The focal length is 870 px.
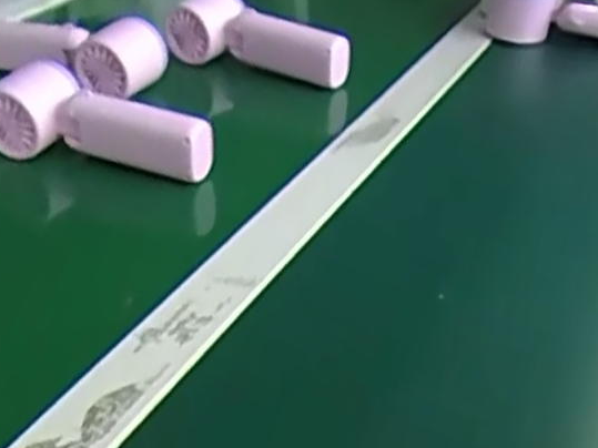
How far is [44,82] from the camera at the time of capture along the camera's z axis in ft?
1.968

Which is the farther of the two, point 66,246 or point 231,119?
point 231,119

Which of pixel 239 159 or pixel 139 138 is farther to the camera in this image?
pixel 239 159

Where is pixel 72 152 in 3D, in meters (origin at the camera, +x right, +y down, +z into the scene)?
(-0.161, -0.051, 0.606)

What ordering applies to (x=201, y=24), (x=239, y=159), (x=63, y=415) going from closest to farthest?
(x=63, y=415) < (x=201, y=24) < (x=239, y=159)

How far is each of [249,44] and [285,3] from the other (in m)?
0.983

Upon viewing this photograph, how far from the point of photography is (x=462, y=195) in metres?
0.618

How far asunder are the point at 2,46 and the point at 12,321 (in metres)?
0.235

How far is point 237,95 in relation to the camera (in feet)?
2.554

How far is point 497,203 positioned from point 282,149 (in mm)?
231

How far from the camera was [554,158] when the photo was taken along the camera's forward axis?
64.4cm

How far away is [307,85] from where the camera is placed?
2.375ft

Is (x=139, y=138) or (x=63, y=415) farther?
(x=139, y=138)

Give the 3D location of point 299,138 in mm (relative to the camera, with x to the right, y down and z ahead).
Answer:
(0, -75, 759)

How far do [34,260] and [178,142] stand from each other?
0.175m

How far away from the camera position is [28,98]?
585mm

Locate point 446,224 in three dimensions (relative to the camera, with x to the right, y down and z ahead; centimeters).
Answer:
(10.5, 0.0, 62.6)

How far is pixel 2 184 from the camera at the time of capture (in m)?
0.633

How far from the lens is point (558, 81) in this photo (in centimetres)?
75.8

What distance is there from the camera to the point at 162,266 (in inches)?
24.21

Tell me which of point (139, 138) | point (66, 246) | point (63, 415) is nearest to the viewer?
point (63, 415)

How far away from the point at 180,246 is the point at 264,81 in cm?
21.3

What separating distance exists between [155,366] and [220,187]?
46.0cm
